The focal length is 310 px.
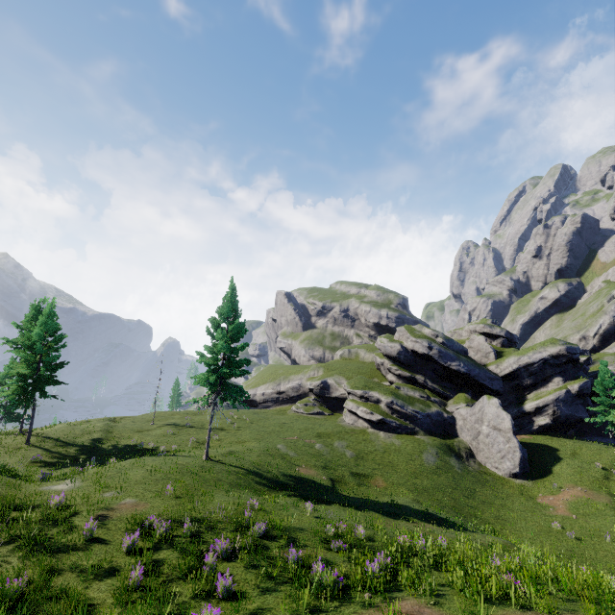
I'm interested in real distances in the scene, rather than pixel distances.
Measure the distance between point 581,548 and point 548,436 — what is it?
21.0 metres

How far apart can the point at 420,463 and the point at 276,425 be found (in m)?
18.0

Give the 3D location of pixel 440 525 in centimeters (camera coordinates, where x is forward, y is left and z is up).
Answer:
(2183, -945, -1545)

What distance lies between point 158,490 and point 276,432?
20782 mm

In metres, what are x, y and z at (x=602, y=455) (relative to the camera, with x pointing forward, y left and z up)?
(35.47, -34.08, -17.12)

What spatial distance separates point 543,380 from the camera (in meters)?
44.0

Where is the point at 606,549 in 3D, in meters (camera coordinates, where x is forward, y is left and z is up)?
(23.28, -22.66, -18.30)

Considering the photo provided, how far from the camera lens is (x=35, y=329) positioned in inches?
1101

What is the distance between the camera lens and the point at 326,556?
1330cm

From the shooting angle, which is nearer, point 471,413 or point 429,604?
point 429,604

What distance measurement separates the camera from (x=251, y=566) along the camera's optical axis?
38.4ft

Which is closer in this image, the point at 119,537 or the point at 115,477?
the point at 119,537

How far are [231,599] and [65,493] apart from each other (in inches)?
517

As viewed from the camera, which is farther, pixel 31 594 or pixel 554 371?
pixel 554 371

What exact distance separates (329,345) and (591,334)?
49.5 meters

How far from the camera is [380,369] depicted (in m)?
51.8

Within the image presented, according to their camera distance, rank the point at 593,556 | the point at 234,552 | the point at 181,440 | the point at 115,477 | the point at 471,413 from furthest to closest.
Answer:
1. the point at 471,413
2. the point at 181,440
3. the point at 593,556
4. the point at 115,477
5. the point at 234,552

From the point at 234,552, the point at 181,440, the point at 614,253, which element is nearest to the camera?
the point at 234,552

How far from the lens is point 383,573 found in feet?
36.8

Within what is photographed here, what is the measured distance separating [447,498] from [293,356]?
51422mm

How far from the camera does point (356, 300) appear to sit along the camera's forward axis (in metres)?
78.4

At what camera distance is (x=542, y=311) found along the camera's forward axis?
7544cm

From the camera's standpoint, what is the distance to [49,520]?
14000mm
